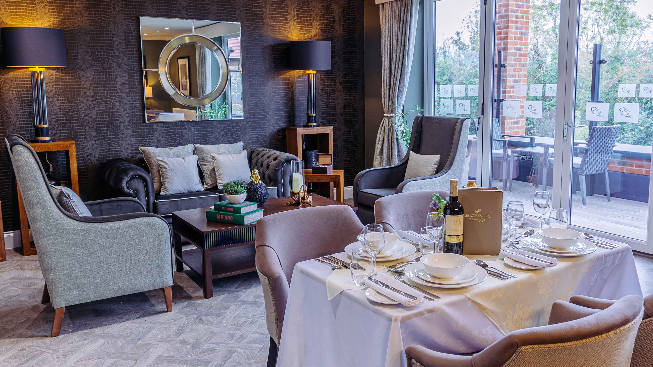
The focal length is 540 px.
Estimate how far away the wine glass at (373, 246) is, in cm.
199.7
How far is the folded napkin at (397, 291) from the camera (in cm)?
176.7
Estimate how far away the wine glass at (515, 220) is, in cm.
228.7
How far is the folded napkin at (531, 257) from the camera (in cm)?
204.1
